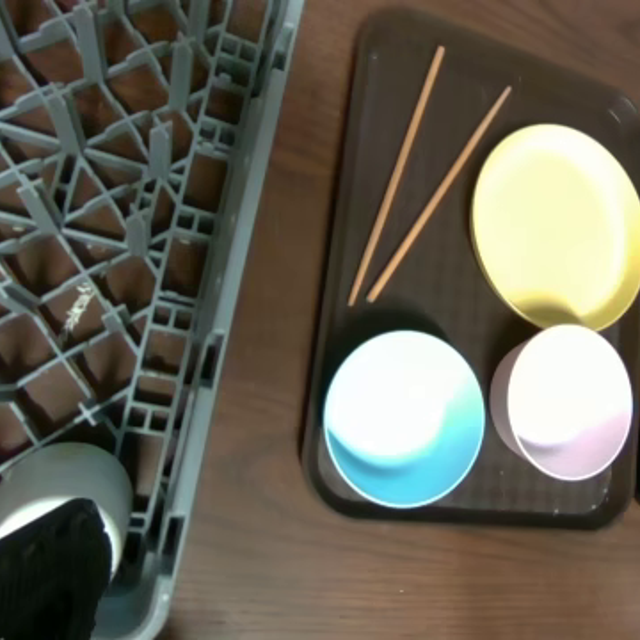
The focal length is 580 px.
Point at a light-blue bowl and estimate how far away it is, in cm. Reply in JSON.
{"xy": [406, 411], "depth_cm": 44.5}
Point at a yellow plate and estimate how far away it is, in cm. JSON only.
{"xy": [559, 233], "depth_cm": 52.0}
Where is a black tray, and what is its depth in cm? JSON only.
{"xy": [436, 301], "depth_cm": 47.0}
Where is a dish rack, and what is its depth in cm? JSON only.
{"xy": [38, 134], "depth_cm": 36.6}
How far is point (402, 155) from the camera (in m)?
0.472
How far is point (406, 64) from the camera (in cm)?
48.5
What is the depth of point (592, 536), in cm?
50.3
